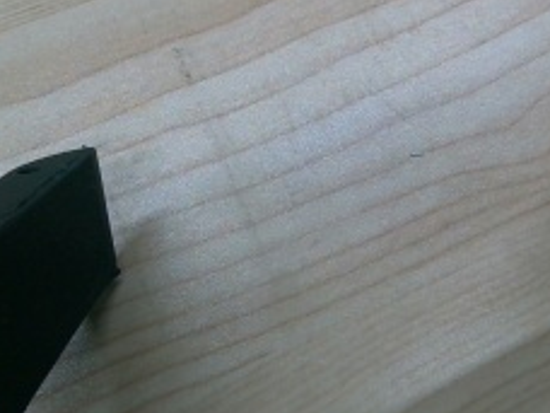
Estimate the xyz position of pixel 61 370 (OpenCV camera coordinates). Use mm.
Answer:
(-39, 30, 103)

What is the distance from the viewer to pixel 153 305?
0.105 m

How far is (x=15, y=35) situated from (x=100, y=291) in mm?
73

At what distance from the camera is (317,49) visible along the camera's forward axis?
0.121 m

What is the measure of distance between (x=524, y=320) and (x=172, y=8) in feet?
0.345

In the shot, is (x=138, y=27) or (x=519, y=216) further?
(x=138, y=27)

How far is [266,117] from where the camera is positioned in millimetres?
116

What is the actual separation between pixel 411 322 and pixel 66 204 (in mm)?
64

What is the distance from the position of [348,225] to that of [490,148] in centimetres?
3.6

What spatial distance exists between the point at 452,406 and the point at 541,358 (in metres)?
0.020

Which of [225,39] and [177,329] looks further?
[225,39]

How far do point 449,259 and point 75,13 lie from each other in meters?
0.104

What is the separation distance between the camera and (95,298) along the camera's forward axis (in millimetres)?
88

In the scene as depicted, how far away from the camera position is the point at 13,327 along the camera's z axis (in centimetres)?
6.9

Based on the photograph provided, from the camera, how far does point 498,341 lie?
0.097 m

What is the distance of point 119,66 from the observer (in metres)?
0.123

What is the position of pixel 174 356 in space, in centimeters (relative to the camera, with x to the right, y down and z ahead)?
(-1.8, 2.8, 10.2)

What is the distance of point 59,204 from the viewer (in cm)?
7.7

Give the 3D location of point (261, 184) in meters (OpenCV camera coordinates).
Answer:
(-0.002, -0.005, 0.111)

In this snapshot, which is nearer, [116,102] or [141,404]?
[141,404]

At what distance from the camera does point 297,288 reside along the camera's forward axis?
0.103m
